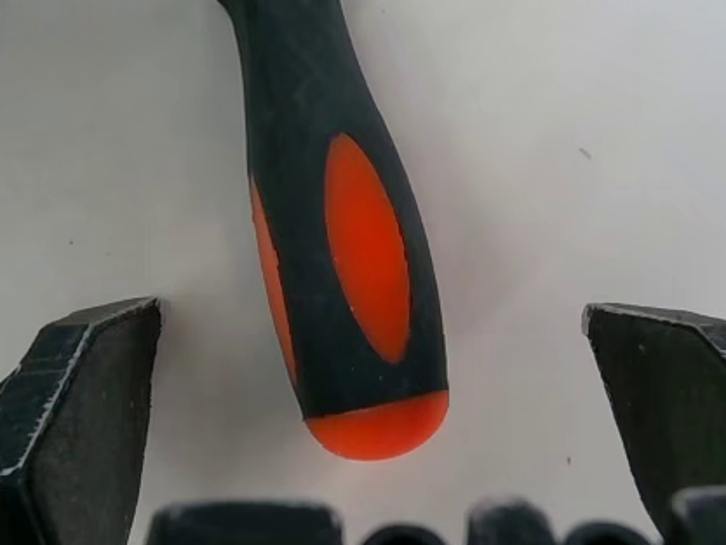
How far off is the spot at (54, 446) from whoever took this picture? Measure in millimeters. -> 61 millimeters
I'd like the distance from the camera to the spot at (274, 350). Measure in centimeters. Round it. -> 11 centimeters
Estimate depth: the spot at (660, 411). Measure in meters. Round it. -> 0.08 meters
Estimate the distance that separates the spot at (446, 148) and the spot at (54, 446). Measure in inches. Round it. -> 4 inches
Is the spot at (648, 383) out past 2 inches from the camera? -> Yes
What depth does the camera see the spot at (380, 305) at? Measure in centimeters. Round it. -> 10 centimeters
